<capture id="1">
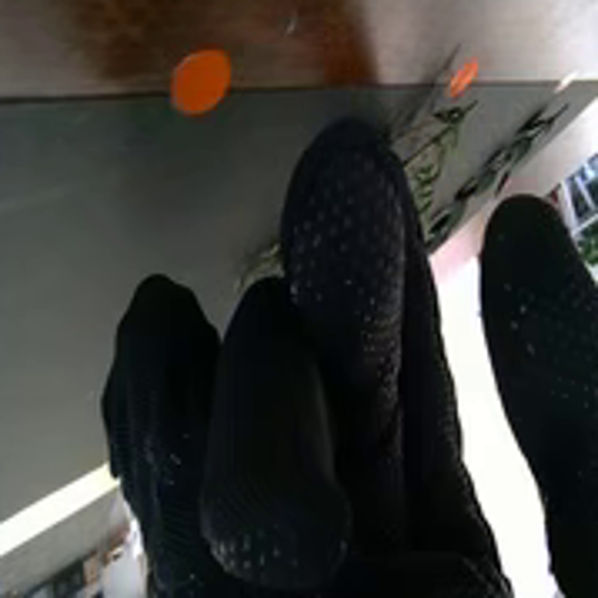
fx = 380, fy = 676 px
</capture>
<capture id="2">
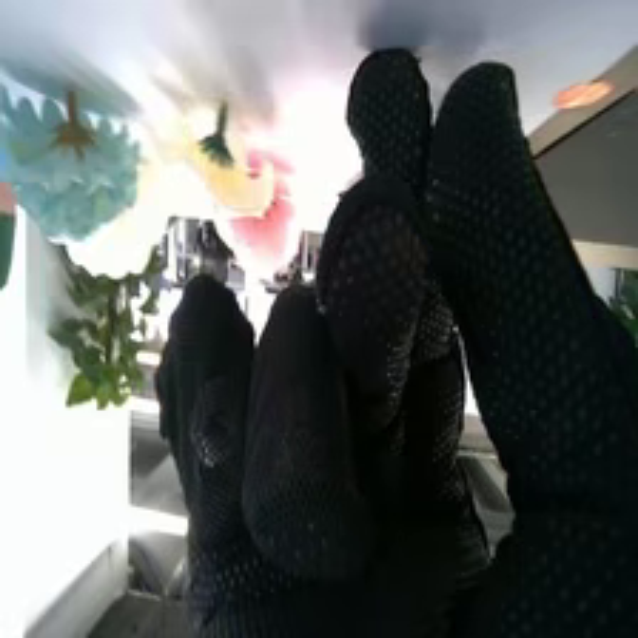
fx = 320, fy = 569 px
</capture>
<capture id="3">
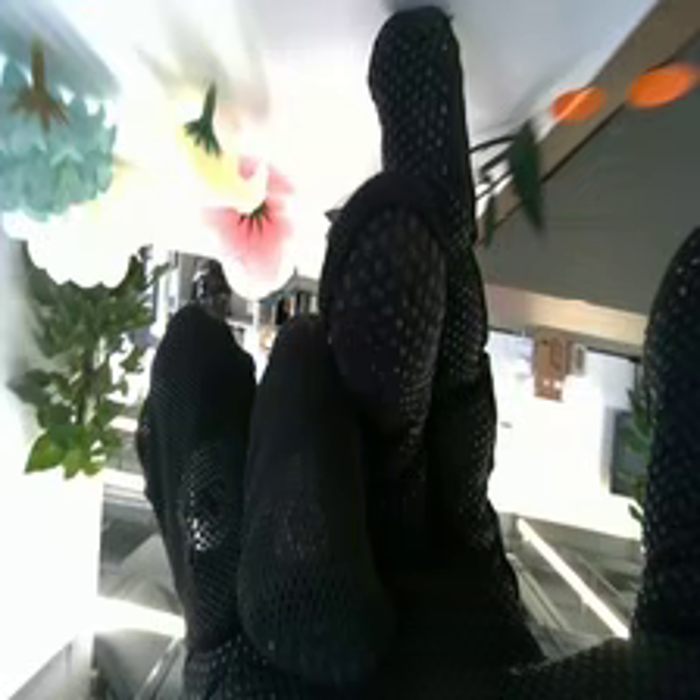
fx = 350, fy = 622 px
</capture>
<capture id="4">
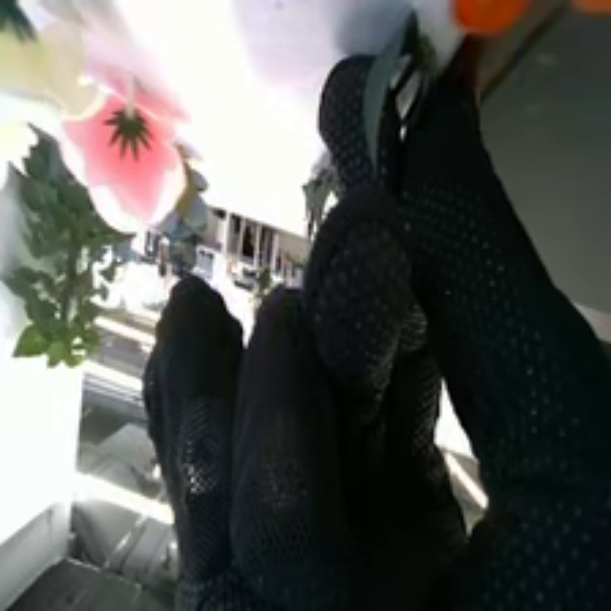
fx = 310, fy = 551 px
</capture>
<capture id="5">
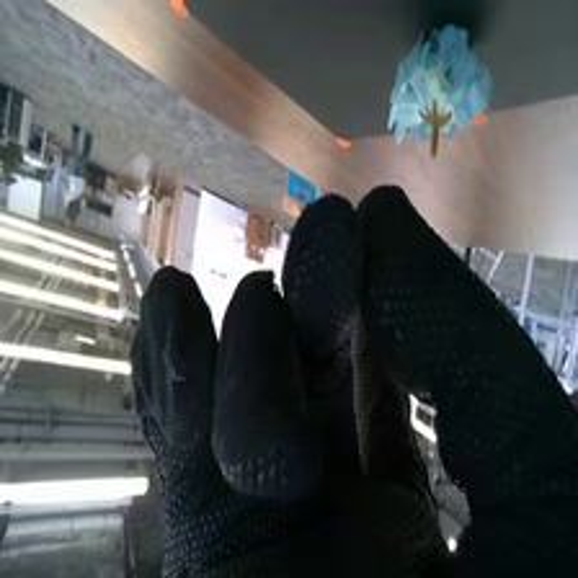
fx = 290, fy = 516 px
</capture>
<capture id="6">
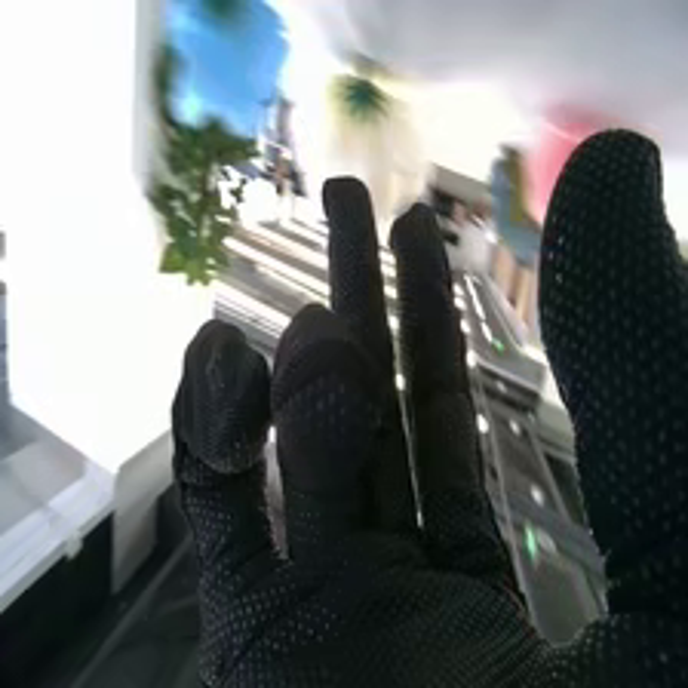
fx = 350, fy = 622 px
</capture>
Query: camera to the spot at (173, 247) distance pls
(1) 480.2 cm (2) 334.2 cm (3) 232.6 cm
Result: 2
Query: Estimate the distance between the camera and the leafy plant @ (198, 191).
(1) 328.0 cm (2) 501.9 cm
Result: 1
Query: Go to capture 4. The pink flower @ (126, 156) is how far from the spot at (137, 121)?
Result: 1.1 cm
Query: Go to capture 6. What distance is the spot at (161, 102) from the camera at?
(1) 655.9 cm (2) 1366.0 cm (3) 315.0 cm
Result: 3
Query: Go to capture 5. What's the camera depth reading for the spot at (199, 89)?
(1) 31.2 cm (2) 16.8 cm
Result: 1
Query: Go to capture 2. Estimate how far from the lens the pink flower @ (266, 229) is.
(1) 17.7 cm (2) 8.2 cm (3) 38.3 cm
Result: 1
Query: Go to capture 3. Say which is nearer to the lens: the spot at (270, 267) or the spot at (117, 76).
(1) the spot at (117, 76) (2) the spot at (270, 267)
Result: 1
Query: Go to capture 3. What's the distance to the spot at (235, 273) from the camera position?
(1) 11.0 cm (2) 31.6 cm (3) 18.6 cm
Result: 3
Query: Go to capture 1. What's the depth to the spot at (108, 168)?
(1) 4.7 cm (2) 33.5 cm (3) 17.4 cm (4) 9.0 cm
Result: 4
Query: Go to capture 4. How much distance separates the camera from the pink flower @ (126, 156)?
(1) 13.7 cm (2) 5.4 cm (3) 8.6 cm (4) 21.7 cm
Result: 1
